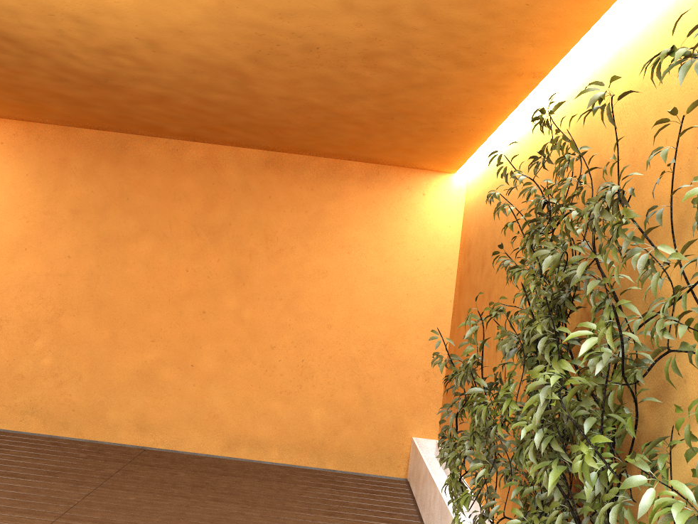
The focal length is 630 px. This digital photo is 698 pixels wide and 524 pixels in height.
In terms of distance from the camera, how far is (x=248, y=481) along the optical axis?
17.5 feet

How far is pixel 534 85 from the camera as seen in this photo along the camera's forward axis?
143 inches

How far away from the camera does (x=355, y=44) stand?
11.0 feet

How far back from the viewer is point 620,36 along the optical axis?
283cm

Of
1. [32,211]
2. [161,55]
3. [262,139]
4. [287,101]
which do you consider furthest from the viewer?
[32,211]

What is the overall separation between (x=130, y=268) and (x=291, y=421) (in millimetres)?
2170

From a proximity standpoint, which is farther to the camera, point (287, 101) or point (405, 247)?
point (405, 247)

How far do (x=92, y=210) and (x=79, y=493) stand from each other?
2.78 m

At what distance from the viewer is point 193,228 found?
6169 millimetres

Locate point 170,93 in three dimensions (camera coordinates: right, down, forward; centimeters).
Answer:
(-132, -125, 466)

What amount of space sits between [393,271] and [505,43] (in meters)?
3.28

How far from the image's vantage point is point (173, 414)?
6.07 metres

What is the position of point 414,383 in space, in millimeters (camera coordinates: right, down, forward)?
(637, 1179, 6113)

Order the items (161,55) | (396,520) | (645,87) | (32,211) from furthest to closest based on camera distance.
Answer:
1. (32,211)
2. (396,520)
3. (161,55)
4. (645,87)

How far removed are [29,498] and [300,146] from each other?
357 cm

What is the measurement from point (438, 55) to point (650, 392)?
2.04m

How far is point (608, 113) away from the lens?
1940 mm

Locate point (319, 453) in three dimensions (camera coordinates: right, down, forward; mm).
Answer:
(-285, 1844, 6068)

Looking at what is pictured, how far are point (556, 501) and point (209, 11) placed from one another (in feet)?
8.82

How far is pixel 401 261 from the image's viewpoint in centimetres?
618

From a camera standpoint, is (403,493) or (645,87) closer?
(645,87)

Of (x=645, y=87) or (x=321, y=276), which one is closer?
(x=645, y=87)

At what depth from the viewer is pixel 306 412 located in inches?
240
